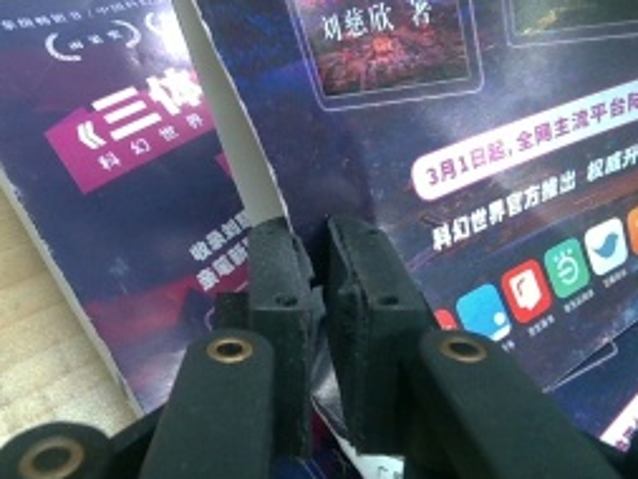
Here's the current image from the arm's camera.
Prompt: How far from the camera would you say pixel (117,306) is?
Options: 0.07 m | 0.12 m | 0.04 m | 0.21 m
Response: 0.12 m

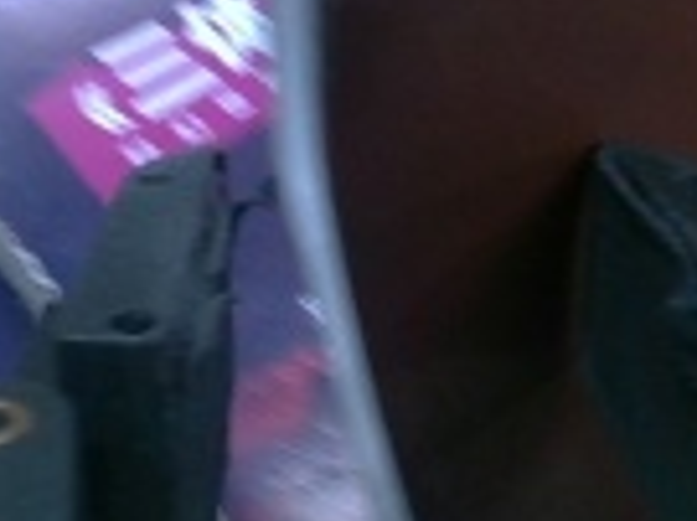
Prompt: How far from the camera would you say pixel (38,141) is?
Options: 0.16 m | 0.08 m
Response: 0.16 m

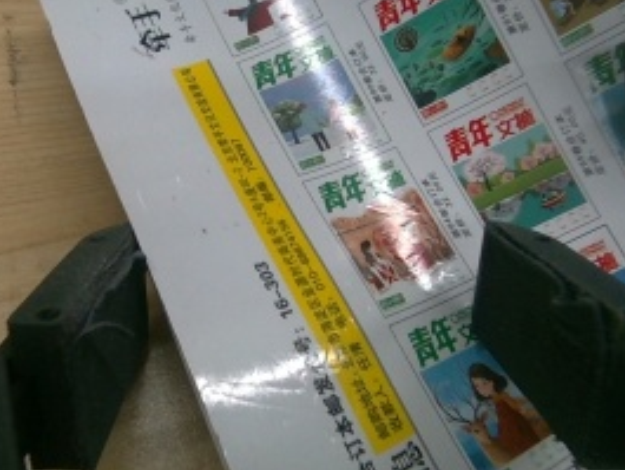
Prompt: How far from the camera would you say pixel (527,154) is?
Options: 0.13 m | 0.29 m
Response: 0.13 m

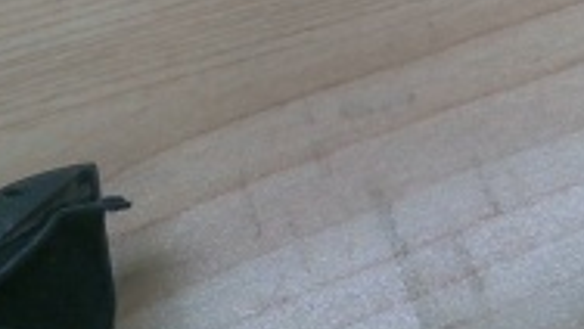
Prompt: How far from the camera would you say pixel (178,318) is?
Options: 0.10 m | 0.17 m
Response: 0.10 m

